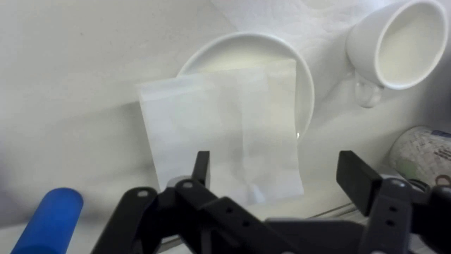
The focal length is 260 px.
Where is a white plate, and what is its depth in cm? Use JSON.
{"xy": [238, 50], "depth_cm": 18.6}
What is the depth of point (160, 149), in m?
0.20
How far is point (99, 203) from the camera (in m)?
0.22
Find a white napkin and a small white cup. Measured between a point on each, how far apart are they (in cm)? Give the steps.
White napkin: at (221, 112), depth ≈ 20.9 cm
Small white cup: at (396, 40), depth ≈ 21.3 cm
Gap in the image plane ≈ 15.6 cm
Depth gap = 21.3 − 20.9 = 0.4 cm
Total distance = √(gap in the image plane² + depth gap²) = √(15.6² + 0.4²) = 15.6 cm
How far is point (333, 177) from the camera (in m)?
0.28
